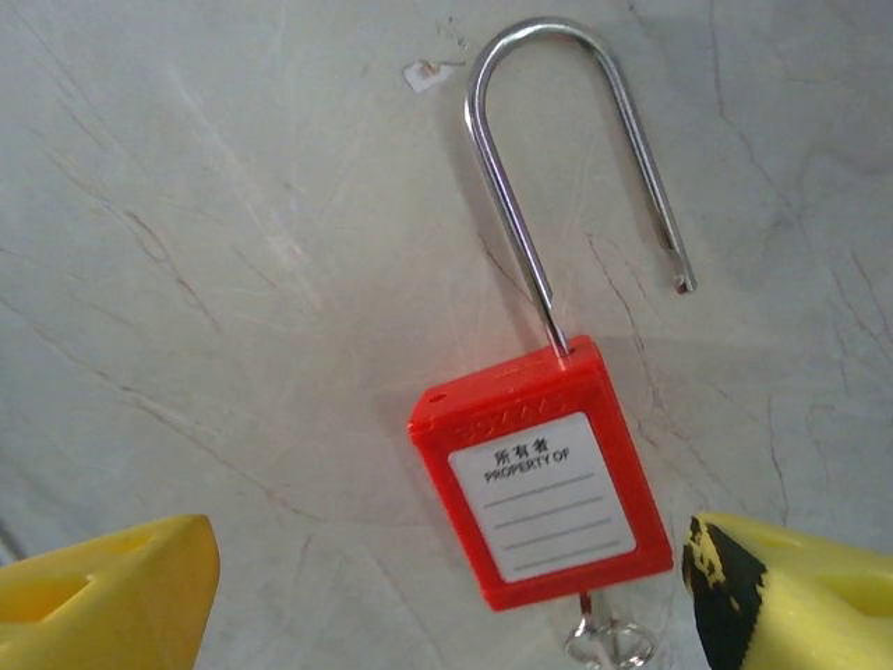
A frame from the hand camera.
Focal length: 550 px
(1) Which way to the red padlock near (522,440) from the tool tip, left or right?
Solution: Right, that's it.
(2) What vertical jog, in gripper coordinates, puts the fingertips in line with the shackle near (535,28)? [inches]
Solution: Go 3.1 in up.
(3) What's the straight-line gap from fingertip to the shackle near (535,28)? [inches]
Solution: roughly 3.7 in
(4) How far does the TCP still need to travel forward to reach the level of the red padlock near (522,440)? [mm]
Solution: 16 mm in the pointing direction.
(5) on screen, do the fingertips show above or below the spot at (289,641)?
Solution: In the image, the fingertips are above the spot at (289,641).
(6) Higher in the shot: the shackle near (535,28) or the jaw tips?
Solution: The shackle near (535,28) is higher in the shot.
